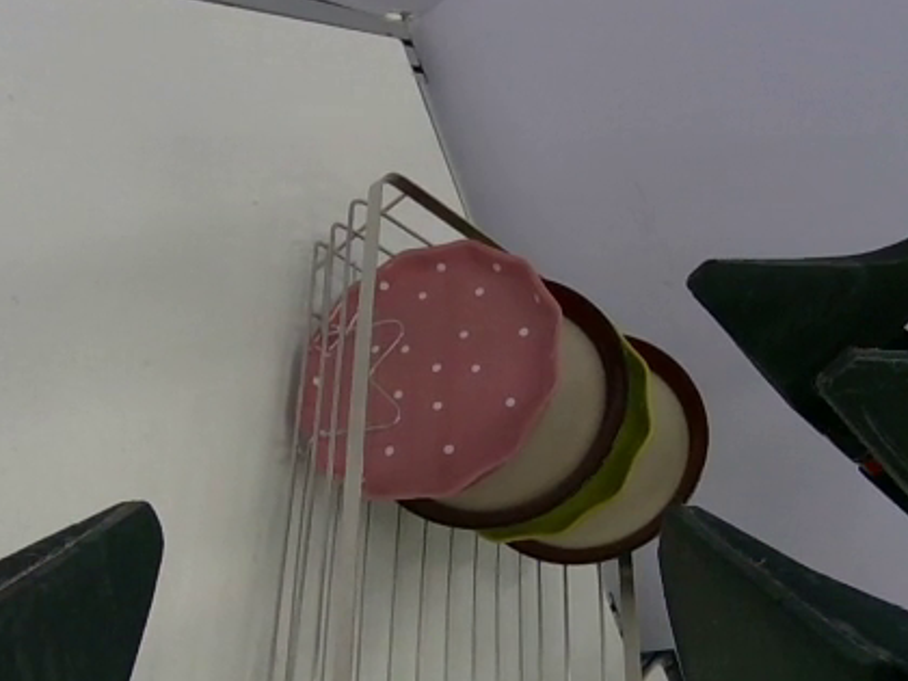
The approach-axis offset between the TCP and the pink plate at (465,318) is 34.0 cm.
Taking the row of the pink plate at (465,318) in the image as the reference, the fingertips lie below it.
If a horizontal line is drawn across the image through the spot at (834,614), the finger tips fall above it.
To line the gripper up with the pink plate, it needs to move 2.0 cm right.
